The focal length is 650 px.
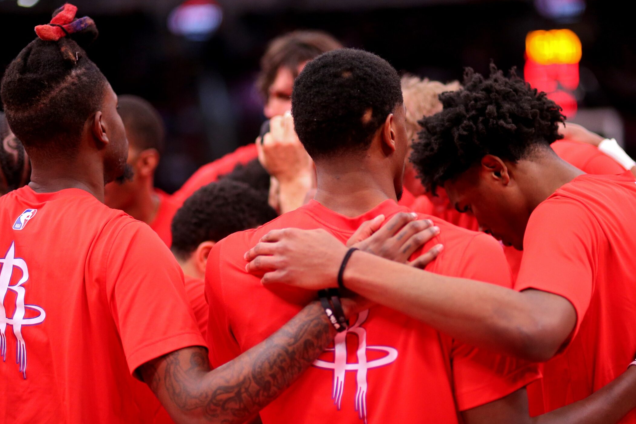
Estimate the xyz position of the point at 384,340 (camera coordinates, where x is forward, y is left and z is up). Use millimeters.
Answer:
(1684, -172, -335)

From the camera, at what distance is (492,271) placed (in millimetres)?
1677

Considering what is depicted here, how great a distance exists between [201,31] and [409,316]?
11.2 meters

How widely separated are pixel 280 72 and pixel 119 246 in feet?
9.88

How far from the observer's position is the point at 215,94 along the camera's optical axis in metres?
13.5

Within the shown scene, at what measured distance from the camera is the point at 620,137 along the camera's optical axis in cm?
1356

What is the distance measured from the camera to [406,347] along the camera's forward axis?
65.9 inches

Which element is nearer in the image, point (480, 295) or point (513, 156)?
point (480, 295)

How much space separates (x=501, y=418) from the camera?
5.27 ft

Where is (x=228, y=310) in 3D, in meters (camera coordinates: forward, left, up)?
(1.81, 0.25, -0.27)

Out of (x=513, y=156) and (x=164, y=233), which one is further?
(x=164, y=233)

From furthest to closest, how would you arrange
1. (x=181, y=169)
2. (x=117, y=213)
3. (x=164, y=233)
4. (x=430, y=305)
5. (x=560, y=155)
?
1. (x=181, y=169)
2. (x=164, y=233)
3. (x=560, y=155)
4. (x=117, y=213)
5. (x=430, y=305)

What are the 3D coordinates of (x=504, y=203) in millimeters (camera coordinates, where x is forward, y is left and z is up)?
(2170, -620, 30)

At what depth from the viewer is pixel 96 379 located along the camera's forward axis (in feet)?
5.94

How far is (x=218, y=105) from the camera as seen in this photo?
1348 cm

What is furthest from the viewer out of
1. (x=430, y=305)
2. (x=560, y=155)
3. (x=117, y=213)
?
(x=560, y=155)

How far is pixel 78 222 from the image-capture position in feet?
6.17

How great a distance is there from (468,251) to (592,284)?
1.22 ft

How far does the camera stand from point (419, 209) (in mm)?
3070

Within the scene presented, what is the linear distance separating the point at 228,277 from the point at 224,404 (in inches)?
13.7

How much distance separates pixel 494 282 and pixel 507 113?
723 mm

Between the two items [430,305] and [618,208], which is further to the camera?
[618,208]

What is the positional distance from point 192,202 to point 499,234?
4.45 ft
